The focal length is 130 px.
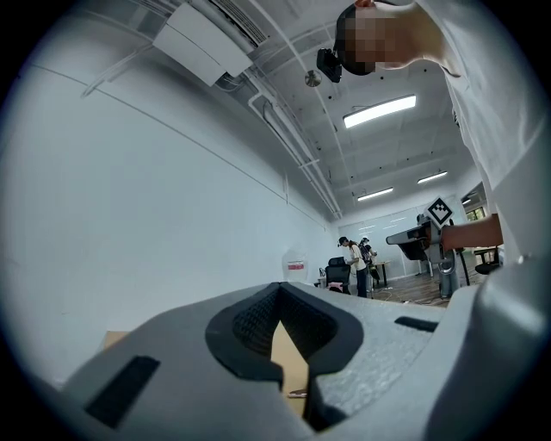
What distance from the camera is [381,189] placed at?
4405 mm

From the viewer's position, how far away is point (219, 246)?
97.0 cm

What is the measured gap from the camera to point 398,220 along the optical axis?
3789mm

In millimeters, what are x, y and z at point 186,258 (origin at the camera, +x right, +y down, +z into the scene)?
(-591, 257, 732)

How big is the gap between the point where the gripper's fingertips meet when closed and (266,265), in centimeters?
136.3

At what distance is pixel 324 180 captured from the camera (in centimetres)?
264.3

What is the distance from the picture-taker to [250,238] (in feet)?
4.261

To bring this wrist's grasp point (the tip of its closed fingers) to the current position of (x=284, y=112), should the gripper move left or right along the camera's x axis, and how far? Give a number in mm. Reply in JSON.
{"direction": "right", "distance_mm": 99}

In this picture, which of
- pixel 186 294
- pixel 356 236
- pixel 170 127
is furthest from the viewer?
pixel 356 236

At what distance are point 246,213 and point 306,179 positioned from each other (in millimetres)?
2788

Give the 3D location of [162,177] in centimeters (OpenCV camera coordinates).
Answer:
(-77.1, -28.0, 68.8)

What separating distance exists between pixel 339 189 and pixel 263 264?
4160 mm

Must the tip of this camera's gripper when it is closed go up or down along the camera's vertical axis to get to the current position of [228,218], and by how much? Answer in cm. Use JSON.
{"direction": "up", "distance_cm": 6.3}

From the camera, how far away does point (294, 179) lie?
2.892 metres

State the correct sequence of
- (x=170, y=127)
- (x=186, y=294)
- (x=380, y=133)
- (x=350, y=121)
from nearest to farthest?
1. (x=186, y=294)
2. (x=170, y=127)
3. (x=350, y=121)
4. (x=380, y=133)

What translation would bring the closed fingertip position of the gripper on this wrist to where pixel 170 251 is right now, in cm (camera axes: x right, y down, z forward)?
(-66.1, 14.1, 55.2)

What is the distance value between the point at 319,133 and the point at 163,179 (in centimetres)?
311.7

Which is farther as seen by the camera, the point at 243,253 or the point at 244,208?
the point at 244,208

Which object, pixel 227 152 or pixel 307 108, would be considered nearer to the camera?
pixel 227 152

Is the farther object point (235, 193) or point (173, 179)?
point (235, 193)

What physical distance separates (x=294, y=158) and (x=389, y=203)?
448.4cm

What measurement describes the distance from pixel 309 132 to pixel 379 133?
1.884 metres

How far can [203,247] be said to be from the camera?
0.859 m

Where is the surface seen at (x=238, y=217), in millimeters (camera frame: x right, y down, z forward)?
(-372, -19, 1214)

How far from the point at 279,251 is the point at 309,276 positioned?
107.1 cm

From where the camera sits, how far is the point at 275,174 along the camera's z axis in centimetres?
211.8

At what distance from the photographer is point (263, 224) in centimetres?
153.9
